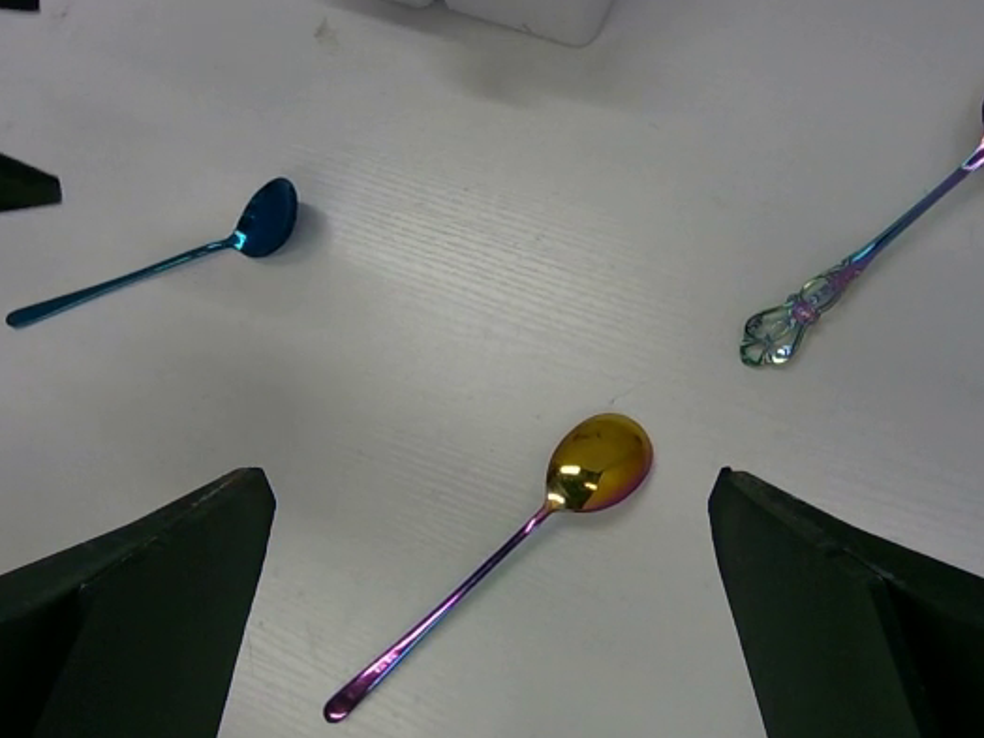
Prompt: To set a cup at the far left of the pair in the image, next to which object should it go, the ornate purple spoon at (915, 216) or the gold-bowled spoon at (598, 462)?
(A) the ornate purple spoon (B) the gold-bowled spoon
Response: (B)

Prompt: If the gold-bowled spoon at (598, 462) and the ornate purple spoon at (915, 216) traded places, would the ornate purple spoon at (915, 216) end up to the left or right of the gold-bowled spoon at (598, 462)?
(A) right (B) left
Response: (B)

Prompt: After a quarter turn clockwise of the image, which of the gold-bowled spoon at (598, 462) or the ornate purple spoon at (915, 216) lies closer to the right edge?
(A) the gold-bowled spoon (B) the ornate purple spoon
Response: (B)

